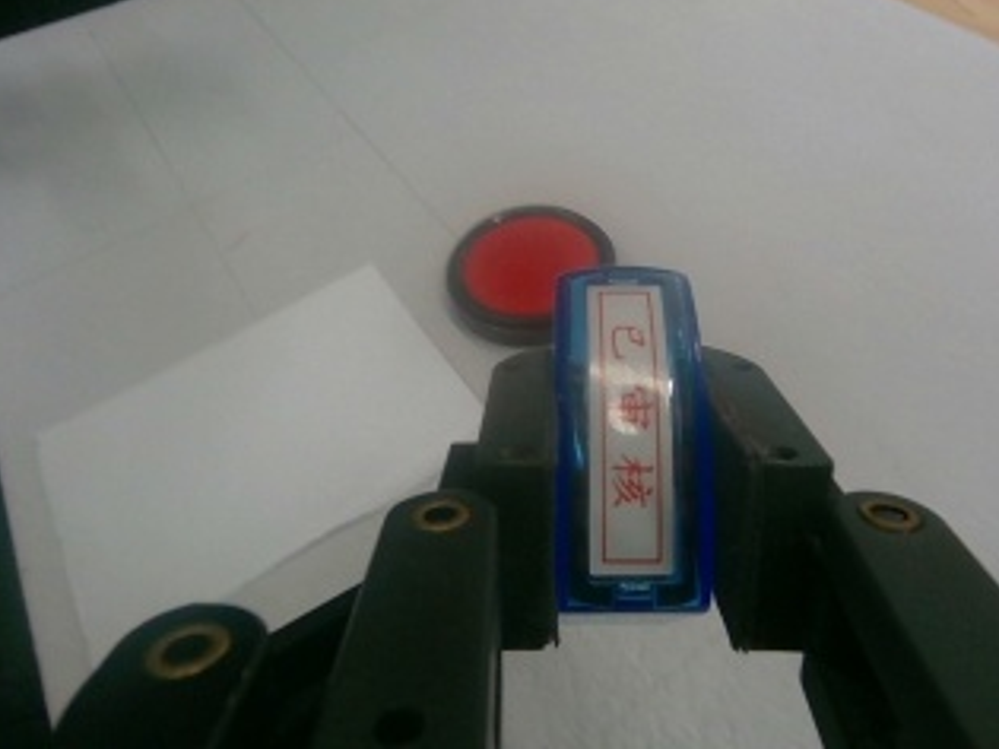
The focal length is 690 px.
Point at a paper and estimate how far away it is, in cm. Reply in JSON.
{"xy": [293, 430], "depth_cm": 25.9}
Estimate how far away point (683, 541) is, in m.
0.085
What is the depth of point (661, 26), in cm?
40.2
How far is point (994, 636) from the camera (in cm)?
5.4
